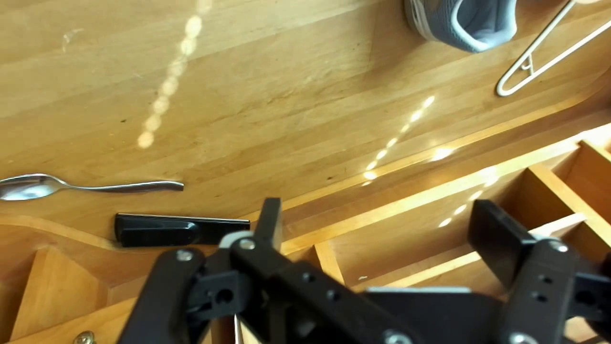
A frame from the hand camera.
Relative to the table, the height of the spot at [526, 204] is 176 millimetres.
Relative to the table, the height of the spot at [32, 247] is 18 millimetres.
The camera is 382 millimetres above the table.
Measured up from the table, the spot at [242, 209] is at 0 millimetres.
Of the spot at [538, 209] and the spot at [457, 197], the spot at [457, 197] is lower.
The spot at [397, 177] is 16 millimetres above the table.
